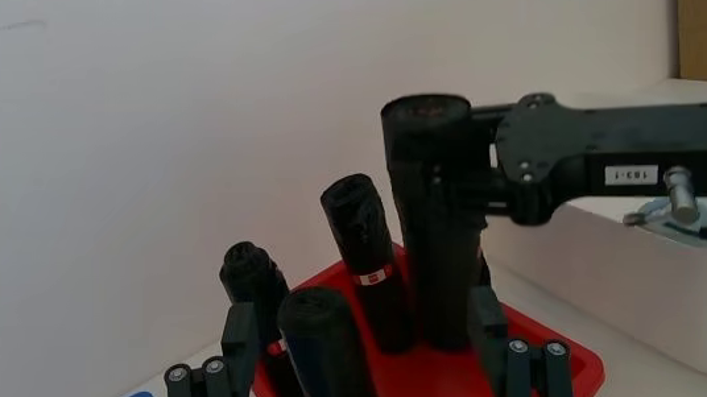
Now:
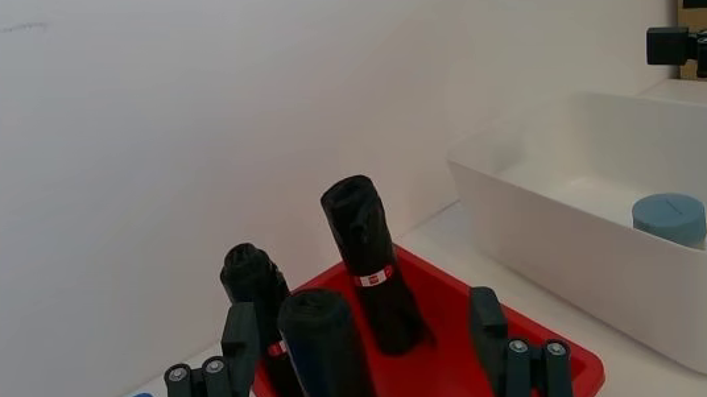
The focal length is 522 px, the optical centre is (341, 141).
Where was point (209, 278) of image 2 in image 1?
[209, 278]
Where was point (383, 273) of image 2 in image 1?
[382, 272]
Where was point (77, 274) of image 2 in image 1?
[76, 273]
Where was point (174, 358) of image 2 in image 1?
[174, 357]
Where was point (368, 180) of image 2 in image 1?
[368, 178]
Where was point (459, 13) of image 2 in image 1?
[460, 12]
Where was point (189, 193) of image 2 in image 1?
[188, 191]
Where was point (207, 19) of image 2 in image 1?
[207, 17]
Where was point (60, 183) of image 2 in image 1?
[59, 182]
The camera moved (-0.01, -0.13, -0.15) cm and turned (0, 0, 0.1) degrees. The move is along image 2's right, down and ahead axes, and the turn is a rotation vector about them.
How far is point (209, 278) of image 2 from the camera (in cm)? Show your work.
In image 1: (209, 278)
Lens distortion: small
With the camera's turn undone = (209, 278) rotated by (0, 0, -0.1) degrees = (209, 278)
Disparity in x = 209 - 209 = 0 px, too small to triangulate
Depth ≈ 53.3 cm
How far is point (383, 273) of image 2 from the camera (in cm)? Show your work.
In image 1: (382, 272)
Lens distortion: small
With the camera's turn undone = (382, 272) rotated by (0, 0, -0.1) degrees = (382, 272)
Disparity in x = 382 - 383 = -1 px, too small to triangulate
Depth ≈ 41.9 cm
